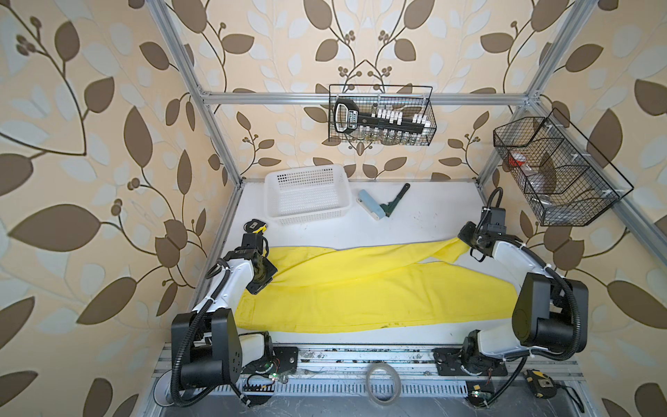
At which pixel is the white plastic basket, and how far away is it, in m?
(297, 194), 1.180 m
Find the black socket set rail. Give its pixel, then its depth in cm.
(347, 117), 86.5 cm
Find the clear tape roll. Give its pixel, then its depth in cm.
(394, 397), 66.7 cm
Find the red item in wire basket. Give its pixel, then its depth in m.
(519, 159), 0.823 m
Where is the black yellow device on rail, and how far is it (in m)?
(542, 385), 0.691 m
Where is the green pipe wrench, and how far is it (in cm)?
(389, 207), 111.2 cm
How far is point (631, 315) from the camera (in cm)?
61.7
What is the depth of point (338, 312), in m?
0.851
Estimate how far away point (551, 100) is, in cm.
85.7
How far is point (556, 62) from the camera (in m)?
0.821
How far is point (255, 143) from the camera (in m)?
1.110
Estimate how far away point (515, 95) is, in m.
0.930
